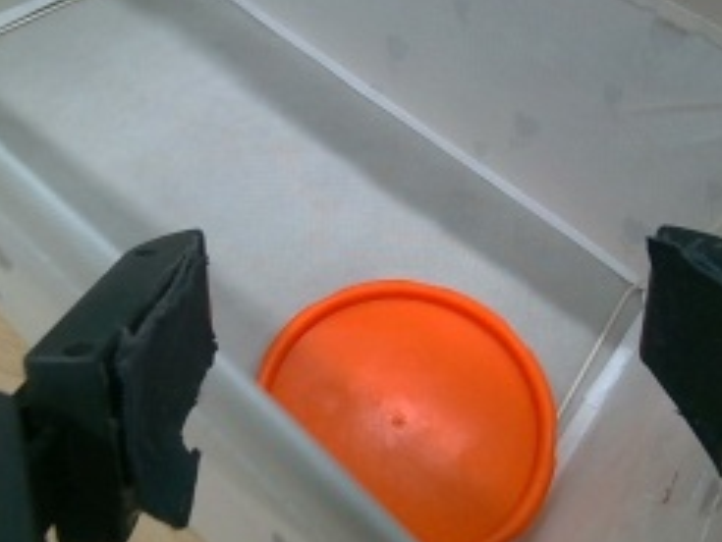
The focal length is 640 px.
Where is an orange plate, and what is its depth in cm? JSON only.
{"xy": [402, 372], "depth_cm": 33.2}
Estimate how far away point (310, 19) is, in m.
0.459
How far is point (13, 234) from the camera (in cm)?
17.1
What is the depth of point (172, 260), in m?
0.088
